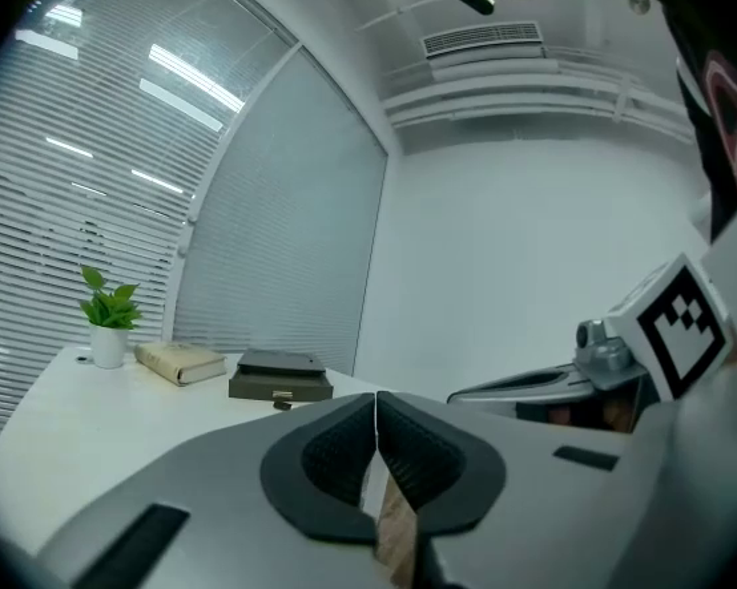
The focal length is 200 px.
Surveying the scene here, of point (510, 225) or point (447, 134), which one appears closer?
point (510, 225)

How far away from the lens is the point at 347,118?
1.068 m

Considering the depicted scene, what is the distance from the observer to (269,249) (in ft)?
2.545

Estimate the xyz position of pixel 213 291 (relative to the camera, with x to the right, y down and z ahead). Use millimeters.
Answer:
(-531, -13, 597)

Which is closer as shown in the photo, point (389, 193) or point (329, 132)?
point (329, 132)

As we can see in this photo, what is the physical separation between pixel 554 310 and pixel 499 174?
109.2 centimetres

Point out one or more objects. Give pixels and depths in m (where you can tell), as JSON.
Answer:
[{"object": "box", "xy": [281, 378], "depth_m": 0.504}, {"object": "book", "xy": [181, 362]}]

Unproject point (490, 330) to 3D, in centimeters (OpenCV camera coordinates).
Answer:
(76.4, 22.3, 112.5)

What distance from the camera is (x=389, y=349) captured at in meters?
1.347

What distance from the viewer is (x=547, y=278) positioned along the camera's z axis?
40.19 inches

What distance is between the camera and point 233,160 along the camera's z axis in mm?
588

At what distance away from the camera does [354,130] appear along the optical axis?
1.145 metres

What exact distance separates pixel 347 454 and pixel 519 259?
1.474 m

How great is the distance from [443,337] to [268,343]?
1.019 m

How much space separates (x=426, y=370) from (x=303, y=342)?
31.39 inches

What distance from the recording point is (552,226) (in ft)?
3.420

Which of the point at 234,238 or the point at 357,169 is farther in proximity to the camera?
the point at 357,169

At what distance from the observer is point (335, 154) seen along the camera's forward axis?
40.80 inches
